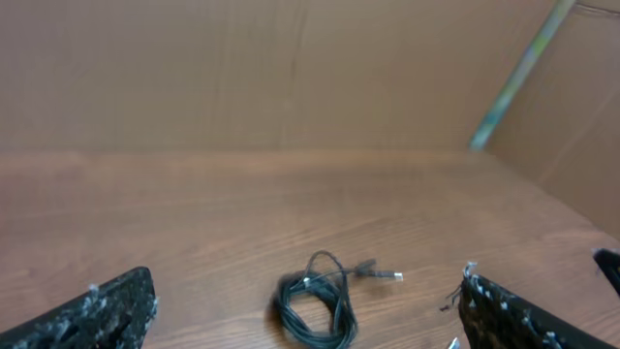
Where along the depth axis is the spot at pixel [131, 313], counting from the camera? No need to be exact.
8 cm
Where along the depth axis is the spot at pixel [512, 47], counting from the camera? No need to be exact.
85 cm
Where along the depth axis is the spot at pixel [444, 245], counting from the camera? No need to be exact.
58 cm
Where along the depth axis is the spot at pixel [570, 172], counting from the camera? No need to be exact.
84 cm
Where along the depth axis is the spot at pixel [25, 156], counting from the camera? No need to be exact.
51 cm
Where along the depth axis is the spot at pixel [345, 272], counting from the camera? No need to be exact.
46 cm
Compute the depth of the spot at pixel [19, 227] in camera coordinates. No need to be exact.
40 cm
